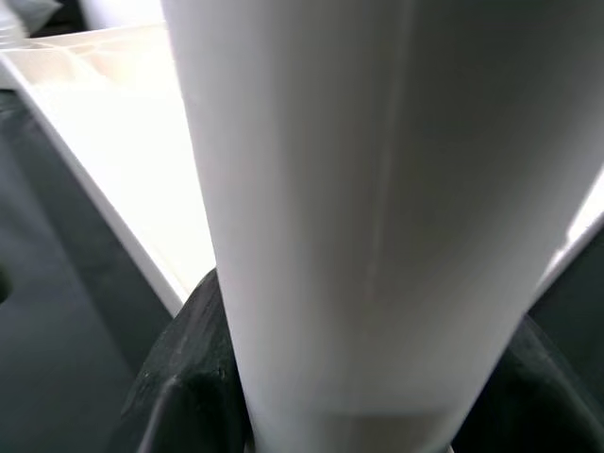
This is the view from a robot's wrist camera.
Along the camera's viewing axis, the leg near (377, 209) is 1.9 in out.
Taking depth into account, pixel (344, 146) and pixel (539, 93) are 0.8 in apart.
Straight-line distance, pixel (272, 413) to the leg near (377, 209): 1.5 in.
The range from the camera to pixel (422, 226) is 1.9 in.
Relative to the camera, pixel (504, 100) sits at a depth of 1.6 in.
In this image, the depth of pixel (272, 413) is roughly 2.4 in.
